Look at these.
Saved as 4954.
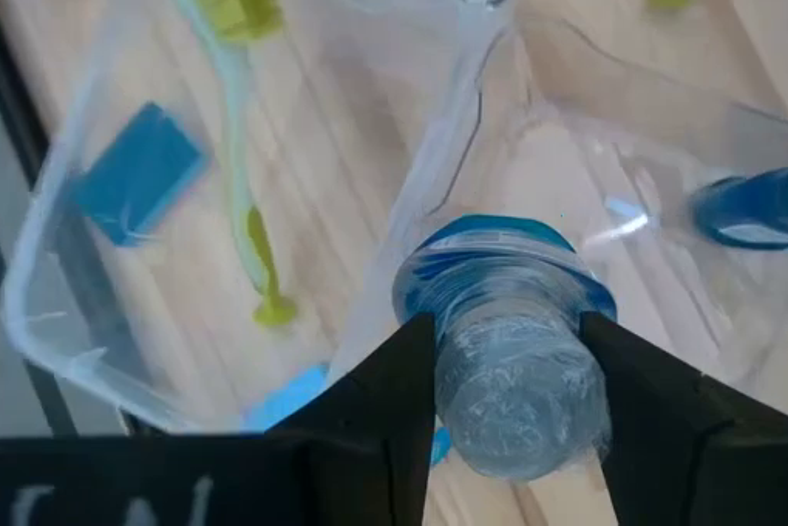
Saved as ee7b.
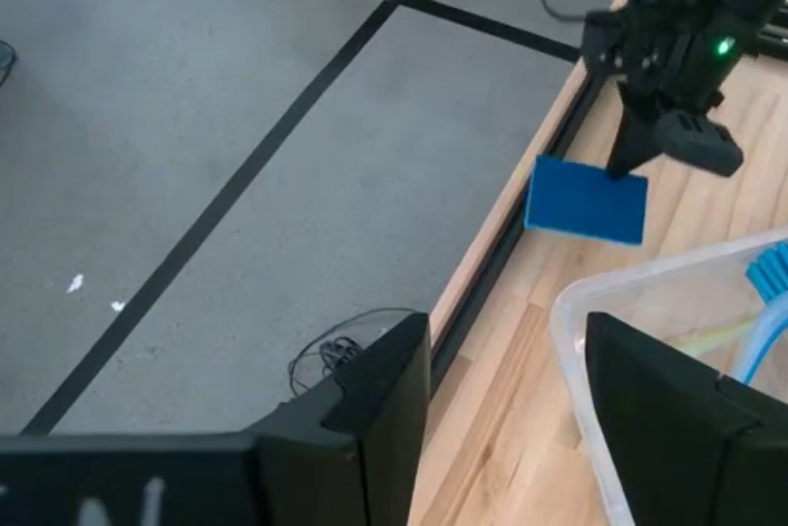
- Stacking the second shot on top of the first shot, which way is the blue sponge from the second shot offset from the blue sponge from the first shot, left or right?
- right
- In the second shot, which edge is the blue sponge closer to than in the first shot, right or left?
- right
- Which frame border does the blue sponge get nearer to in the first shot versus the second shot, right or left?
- left
